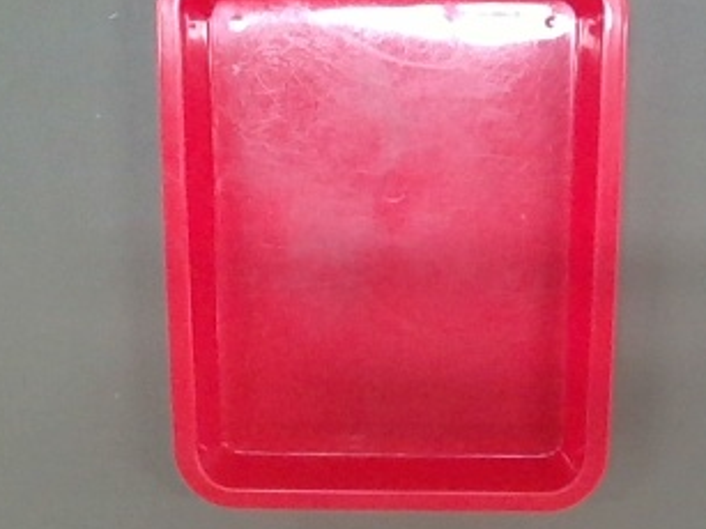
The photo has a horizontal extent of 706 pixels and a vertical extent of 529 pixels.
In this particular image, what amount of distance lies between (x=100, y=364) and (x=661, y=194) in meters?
0.37

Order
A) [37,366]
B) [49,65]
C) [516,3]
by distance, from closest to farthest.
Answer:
[516,3], [49,65], [37,366]

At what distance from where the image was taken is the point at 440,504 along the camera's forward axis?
1.794ft

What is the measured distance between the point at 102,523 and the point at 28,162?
239 mm

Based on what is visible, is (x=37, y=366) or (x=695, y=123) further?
(x=37, y=366)

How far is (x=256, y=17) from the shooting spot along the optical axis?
1.738 ft

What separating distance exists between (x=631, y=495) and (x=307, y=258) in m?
0.26

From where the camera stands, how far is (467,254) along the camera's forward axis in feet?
1.79

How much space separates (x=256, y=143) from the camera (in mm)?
544

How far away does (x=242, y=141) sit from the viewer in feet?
1.78

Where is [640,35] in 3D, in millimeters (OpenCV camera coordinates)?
(170, -135, 513)

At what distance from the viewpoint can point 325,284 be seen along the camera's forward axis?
0.56 m

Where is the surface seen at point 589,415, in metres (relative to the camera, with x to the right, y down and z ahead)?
(0.144, 0.091, 0.531)

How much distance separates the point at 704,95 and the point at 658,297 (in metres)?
0.13

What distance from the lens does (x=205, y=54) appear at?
20.99 inches

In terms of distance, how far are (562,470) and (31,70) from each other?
40.6 centimetres

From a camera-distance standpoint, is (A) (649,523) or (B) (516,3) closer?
(B) (516,3)

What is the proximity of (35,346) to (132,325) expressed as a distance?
6.5cm

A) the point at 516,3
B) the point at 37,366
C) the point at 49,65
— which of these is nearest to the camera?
the point at 516,3

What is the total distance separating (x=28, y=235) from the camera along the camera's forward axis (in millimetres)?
568

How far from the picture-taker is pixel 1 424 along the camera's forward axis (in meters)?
0.59

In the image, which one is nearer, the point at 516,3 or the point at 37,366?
the point at 516,3

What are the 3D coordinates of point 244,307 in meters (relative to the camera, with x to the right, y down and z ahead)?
(-0.067, 0.026, 0.563)
